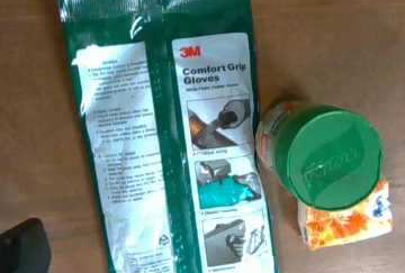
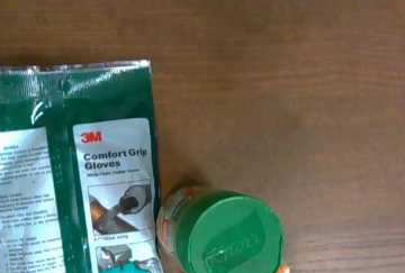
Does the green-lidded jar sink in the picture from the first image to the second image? Yes
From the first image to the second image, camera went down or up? Up
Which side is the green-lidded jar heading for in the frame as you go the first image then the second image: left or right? Left
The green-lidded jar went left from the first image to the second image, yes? Yes
